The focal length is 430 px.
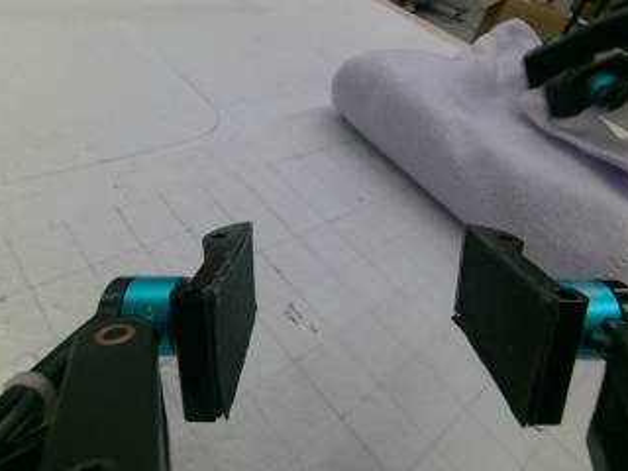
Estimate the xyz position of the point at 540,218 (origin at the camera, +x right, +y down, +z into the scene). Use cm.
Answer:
(10.3, -0.8, 19.2)

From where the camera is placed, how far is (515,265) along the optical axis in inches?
3.14

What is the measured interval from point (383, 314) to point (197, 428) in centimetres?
8.1

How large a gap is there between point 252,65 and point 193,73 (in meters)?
0.047

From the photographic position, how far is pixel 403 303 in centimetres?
17.8

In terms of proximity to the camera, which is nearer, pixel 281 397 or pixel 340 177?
pixel 281 397

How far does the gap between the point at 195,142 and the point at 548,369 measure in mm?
196

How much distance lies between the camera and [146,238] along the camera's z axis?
0.556 ft

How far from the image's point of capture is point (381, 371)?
15.2 centimetres

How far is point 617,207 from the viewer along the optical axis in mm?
181

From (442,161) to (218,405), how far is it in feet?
0.584

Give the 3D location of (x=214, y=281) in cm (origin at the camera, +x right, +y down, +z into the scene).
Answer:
(-1.8, 0.8, 7.6)

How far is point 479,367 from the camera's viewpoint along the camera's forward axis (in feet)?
0.536

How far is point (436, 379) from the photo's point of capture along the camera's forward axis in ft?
0.509

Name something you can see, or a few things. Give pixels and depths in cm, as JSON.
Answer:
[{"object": "cloth", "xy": [489, 148], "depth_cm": 20.8}]

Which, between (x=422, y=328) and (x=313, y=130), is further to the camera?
(x=313, y=130)

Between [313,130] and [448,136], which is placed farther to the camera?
[313,130]

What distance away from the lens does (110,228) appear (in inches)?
6.63
